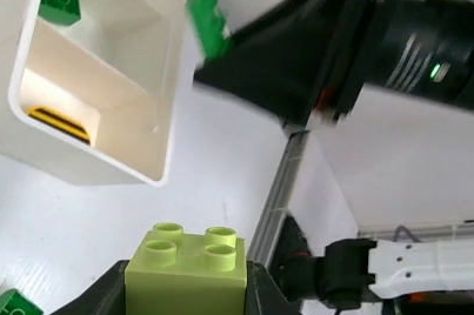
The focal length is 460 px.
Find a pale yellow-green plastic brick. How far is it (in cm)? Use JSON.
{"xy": [185, 277], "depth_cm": 11.9}
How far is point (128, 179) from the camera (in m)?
0.358
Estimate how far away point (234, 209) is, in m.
0.618
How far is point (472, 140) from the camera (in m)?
0.726
